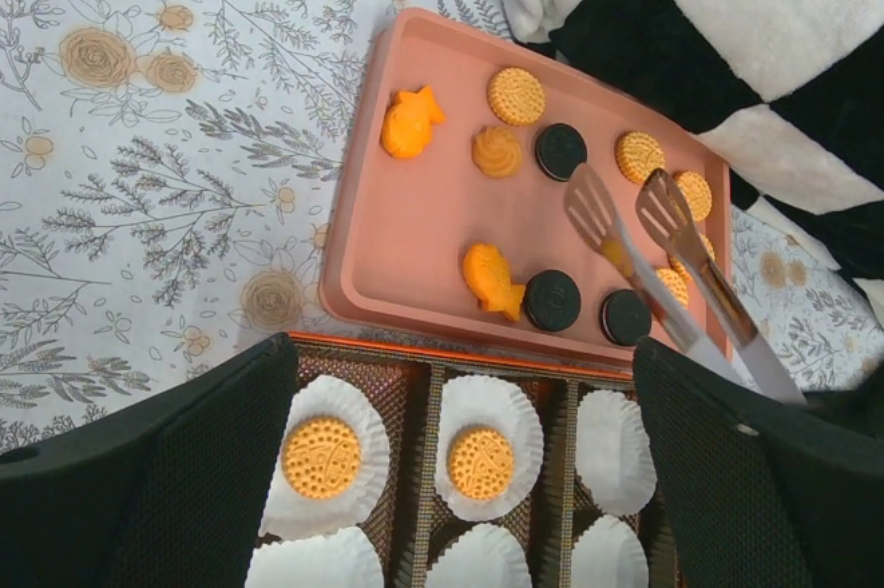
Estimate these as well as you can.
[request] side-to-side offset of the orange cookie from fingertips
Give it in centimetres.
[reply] left: 9.2
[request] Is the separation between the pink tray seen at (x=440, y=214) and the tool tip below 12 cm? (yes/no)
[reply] no
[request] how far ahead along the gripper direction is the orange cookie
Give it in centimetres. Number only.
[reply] 5.8
